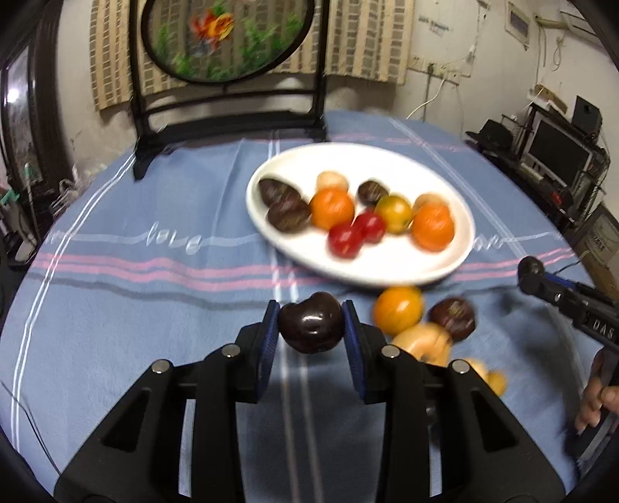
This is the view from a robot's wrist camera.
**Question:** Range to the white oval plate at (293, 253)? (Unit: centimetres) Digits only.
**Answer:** 17.6

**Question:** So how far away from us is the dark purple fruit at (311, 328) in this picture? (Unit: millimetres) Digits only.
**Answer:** 104

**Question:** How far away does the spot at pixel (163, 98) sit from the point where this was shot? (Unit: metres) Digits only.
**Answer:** 0.786

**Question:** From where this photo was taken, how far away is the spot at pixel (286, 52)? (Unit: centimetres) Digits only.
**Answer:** 30.8

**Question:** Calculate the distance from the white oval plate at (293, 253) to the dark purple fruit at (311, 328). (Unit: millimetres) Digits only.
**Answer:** 80

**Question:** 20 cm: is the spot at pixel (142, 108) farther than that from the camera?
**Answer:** yes

